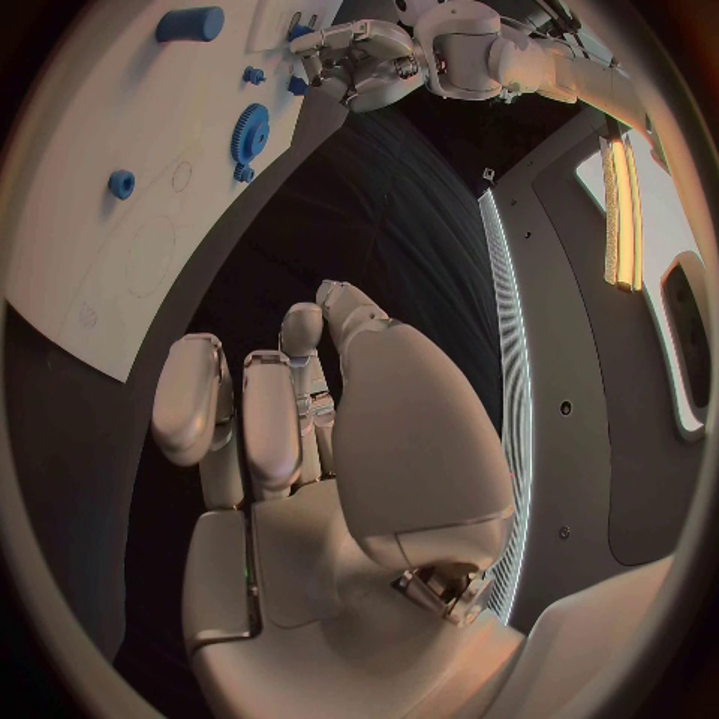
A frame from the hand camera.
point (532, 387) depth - 119.8 centimeters
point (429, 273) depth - 107.3 centimeters
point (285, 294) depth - 63.8 centimeters
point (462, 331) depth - 115.2 centimeters
